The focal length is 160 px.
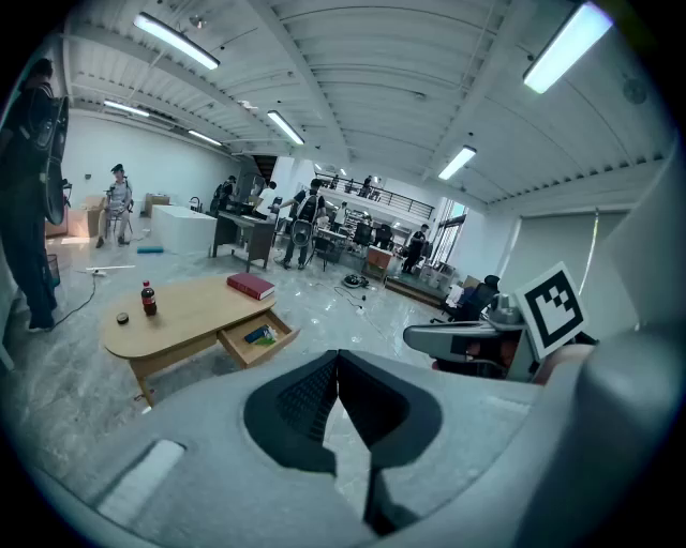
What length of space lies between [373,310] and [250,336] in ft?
6.271

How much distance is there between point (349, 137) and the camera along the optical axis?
2843 millimetres

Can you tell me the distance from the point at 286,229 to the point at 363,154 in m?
3.006

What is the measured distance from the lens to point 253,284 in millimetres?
978

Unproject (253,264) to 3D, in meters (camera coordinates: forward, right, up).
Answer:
(2.571, -1.461, 0.121)

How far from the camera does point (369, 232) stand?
444.4 centimetres

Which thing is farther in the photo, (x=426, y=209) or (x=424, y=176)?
(x=426, y=209)

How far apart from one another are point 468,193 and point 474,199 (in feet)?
0.703

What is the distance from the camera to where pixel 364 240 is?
14.906 feet

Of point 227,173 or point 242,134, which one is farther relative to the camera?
point 227,173

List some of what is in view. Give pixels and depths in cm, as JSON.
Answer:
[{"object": "drawer", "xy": [257, 336], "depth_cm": 78.7}]

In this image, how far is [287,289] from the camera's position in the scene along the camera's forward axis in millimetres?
2167

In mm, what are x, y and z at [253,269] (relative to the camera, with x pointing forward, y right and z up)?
(2407, -1368, 44)

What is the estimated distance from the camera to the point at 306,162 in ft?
14.583

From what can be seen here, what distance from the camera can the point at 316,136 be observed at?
311.1 cm

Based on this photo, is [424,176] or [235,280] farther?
[424,176]

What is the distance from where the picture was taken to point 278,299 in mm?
1862

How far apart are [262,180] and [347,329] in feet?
19.497
